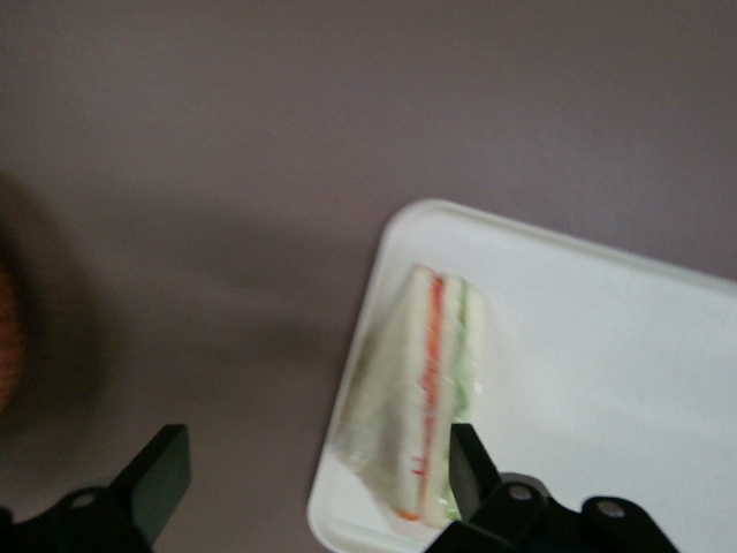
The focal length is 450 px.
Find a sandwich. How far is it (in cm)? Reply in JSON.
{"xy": [419, 386], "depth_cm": 30.1}
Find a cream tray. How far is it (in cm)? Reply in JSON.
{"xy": [599, 334], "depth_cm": 30.5}
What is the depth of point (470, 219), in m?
0.298
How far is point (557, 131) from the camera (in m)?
0.287
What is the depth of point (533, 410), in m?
0.316
